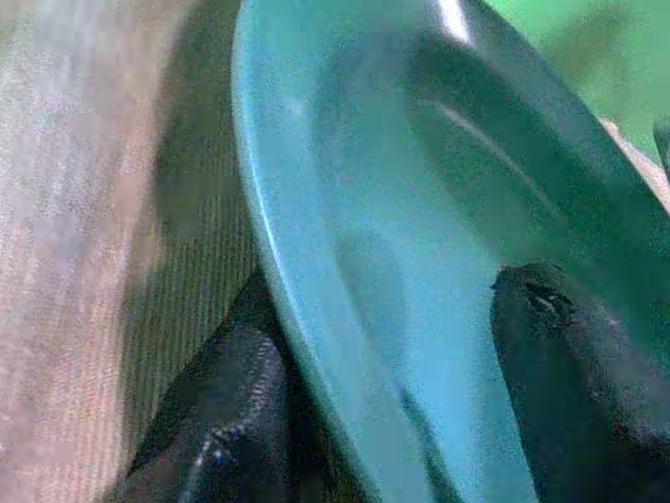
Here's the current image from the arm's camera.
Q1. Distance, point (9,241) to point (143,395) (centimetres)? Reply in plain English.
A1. The segment joining point (9,241) and point (143,395) has a length of 3.2 centimeters.

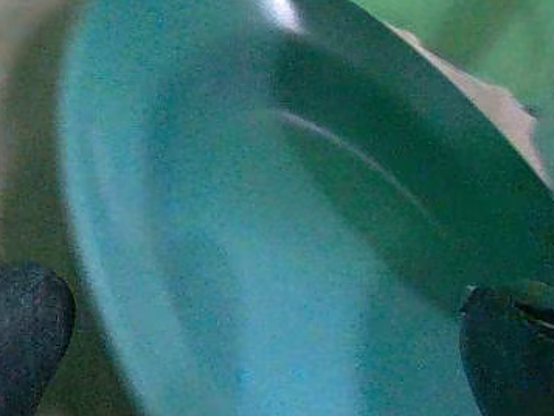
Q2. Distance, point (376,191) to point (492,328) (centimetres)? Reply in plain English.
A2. The segment joining point (376,191) and point (492,328) has a length of 13.9 centimeters.

